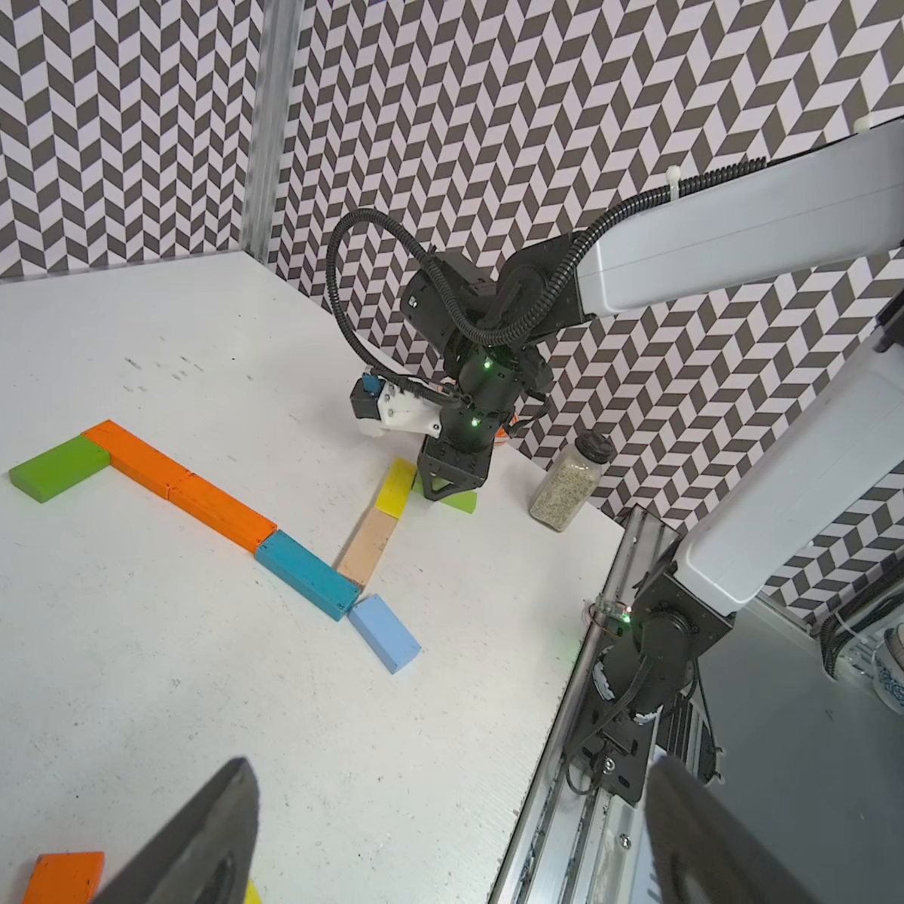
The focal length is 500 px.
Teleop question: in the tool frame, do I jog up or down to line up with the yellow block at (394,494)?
Go down.
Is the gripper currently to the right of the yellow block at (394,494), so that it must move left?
Yes.
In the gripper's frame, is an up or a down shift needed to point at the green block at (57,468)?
Move down.
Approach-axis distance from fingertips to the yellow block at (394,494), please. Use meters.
Roughly 0.412 meters ahead of the tips.
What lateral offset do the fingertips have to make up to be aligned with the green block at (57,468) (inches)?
11.7 inches to the left, roughly.
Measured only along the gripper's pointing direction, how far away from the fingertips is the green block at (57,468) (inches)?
It's 11.9 inches.
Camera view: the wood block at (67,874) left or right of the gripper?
I'm going with left.
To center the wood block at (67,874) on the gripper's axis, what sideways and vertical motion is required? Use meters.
Move 0.182 meters to the left and 0.189 meters down.
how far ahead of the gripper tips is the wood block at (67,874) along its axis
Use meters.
Approx. 0.080 meters.
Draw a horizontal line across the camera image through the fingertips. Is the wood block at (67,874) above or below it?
The wood block at (67,874) appears below the fingertips in the camera image.
